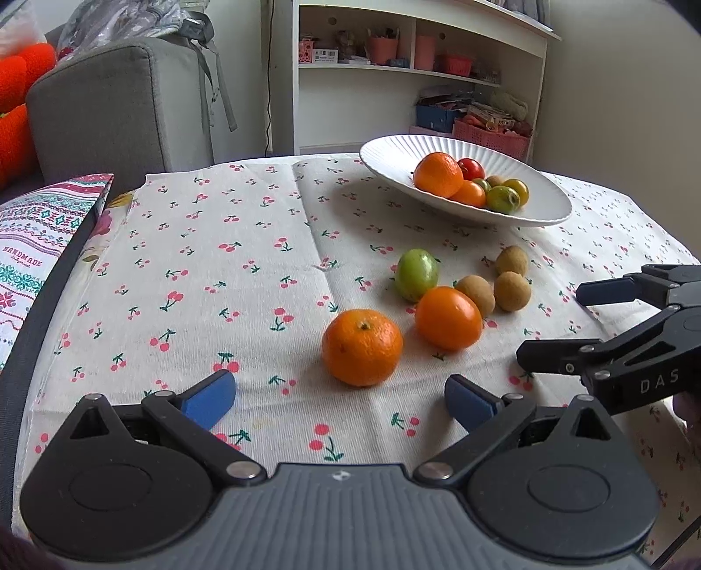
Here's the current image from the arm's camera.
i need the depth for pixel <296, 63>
It's roughly 0.671 meters from the lens.

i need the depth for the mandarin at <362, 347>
It's roughly 0.139 meters from the lens.

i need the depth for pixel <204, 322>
It's roughly 0.179 meters from the lens.

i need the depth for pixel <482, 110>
It's roughly 1.007 meters from the lens.

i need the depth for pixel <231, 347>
It's roughly 0.167 meters from the lens.

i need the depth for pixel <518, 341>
It's roughly 0.175 meters from the lens.

